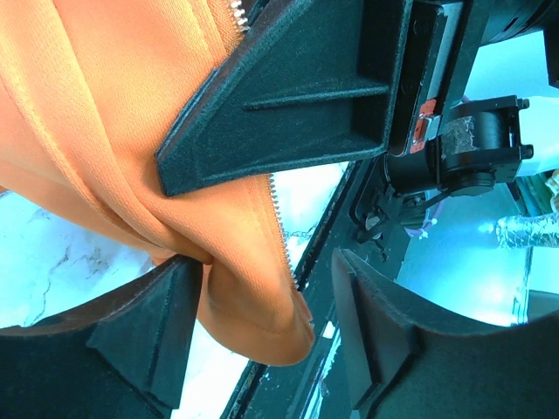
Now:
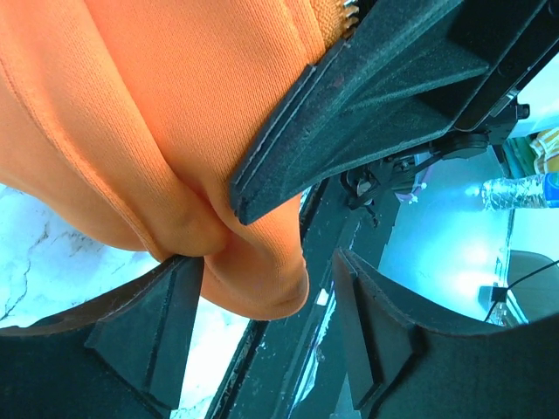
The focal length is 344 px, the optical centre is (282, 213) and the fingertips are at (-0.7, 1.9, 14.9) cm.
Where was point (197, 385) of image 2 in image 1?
[199, 413]
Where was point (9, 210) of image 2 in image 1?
[35, 234]
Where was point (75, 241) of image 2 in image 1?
[92, 264]
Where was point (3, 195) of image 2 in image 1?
[32, 220]
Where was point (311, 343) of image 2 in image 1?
[316, 377]
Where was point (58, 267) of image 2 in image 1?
[75, 288]
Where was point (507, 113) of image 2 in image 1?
[508, 153]
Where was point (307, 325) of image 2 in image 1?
[313, 357]
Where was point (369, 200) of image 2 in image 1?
[377, 234]
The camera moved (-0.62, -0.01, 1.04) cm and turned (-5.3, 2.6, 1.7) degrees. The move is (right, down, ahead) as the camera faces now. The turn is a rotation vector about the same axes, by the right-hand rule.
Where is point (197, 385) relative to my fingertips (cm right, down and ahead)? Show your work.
Same point in image 1: (199, 413)
Lens distortion: small
Corrected for the turn = (199, 413) rotated by (5.3, -2.6, -1.7) degrees = (192, 377)
Shift in y = 377 − 385 = -8 px, too small to triangulate
Depth by eye ≈ 24.5 cm
Right of the camera ≈ -6.1 cm
Down from the camera ≈ 12.4 cm
Offset = (right, down, depth) − fingertips = (-6.1, 12.4, 24.5) − (-0.7, 1.9, 14.9) = (-5.4, 10.5, 9.6) cm
Is that point where the fingertips would close? no
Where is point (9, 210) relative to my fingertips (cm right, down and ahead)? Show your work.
Same point in image 1: (35, 234)
Lens distortion: small
Corrected for the turn = (35, 234) rotated by (5.3, -2.6, -1.7) degrees = (11, 210)
Shift in x = 11 − 9 = 2 px, too small to triangulate
Depth by eye ≈ 17.8 cm
Right of the camera ≈ -14.4 cm
Down from the camera ≈ -0.2 cm
Offset = (right, down, depth) − fingertips = (-14.4, -0.2, 17.8) − (-0.7, 1.9, 14.9) = (-13.7, -2.1, 2.9) cm
Is that point where the fingertips would close? no
